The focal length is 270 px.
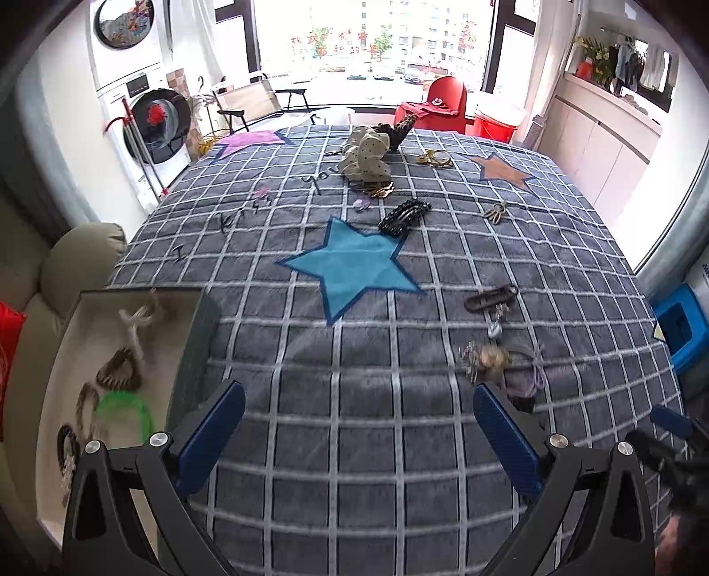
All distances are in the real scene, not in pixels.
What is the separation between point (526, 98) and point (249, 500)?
236.0 cm

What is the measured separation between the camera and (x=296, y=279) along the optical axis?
0.791ft

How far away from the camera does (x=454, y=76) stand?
119.9 centimetres

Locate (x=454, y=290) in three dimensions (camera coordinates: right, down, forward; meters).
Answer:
(0.087, -0.012, 0.234)

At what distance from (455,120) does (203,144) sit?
1.750m

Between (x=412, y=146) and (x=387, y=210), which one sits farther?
(x=412, y=146)

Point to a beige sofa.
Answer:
[67,266]

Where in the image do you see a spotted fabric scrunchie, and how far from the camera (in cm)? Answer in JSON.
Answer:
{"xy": [368, 160], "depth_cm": 31.1}

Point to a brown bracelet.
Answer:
(118, 370)

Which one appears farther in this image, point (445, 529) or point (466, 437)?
point (466, 437)

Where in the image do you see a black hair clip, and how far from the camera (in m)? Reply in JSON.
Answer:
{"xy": [404, 216], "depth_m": 0.284}

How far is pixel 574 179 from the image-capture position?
4.048ft

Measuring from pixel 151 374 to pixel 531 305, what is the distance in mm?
351

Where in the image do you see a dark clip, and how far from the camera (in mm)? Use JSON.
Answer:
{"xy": [490, 298], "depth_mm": 228}

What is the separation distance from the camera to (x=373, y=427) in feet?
0.557

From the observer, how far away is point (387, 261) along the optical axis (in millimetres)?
253

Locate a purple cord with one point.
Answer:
(540,379)

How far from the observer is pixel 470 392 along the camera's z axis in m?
0.181

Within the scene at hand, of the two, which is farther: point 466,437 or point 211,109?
point 211,109

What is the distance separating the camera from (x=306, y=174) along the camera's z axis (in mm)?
349

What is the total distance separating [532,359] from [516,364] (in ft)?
0.063

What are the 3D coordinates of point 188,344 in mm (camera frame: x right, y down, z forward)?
(-119, 29, 165)

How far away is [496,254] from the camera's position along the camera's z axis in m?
0.262
